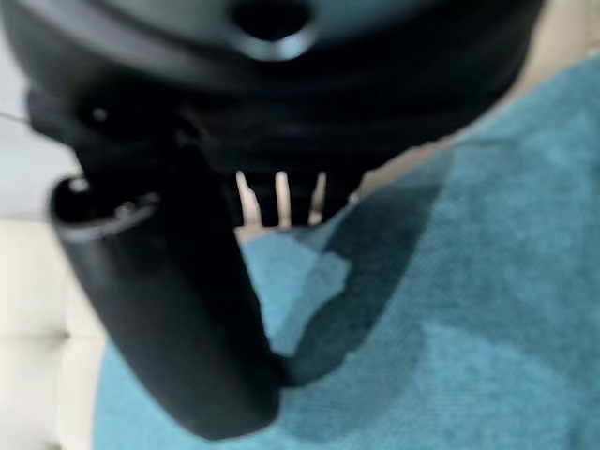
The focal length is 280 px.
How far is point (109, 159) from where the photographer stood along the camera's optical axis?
0.06 meters

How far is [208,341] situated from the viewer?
0.07 meters

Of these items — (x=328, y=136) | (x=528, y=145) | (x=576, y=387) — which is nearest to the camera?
(x=328, y=136)

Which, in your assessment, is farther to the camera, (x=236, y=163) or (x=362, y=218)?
(x=362, y=218)

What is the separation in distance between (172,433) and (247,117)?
14.9 centimetres

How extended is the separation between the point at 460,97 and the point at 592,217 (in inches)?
3.04

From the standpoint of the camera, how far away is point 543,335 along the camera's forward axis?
85mm

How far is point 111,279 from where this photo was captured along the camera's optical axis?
61mm

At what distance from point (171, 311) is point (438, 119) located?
7.2 cm

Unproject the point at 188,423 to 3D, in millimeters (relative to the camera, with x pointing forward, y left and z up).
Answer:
(86, 33, -57)

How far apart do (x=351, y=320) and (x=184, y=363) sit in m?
0.06

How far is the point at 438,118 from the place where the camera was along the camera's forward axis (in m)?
0.06

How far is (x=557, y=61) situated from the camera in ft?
0.47

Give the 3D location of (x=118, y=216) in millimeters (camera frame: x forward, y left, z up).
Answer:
(58, 37, 4)

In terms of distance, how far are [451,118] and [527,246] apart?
65 mm

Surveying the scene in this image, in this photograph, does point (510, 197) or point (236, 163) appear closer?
point (236, 163)

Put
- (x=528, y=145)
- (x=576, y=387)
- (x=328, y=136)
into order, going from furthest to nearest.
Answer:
(x=528, y=145) > (x=576, y=387) > (x=328, y=136)

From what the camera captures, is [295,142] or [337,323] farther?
[337,323]

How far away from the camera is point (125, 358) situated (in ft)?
0.24

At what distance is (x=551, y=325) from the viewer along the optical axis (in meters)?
0.09

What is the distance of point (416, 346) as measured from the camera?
3.79 inches

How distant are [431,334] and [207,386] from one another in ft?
0.24

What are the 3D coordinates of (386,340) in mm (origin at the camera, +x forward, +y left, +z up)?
(101, -31, -38)
